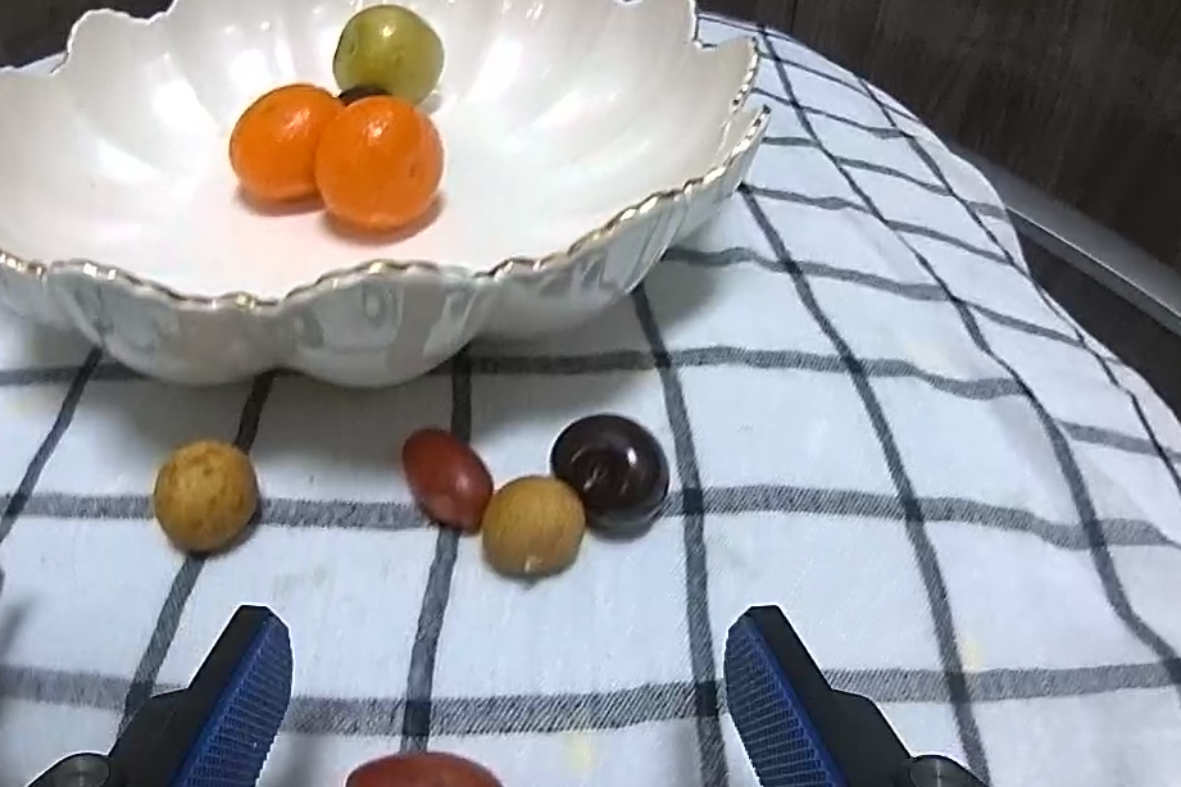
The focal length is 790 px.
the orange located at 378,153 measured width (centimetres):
4.2
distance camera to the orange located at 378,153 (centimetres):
24.2
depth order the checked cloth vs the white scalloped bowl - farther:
white scalloped bowl
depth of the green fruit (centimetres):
30.1
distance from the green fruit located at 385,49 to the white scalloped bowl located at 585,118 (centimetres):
8.8
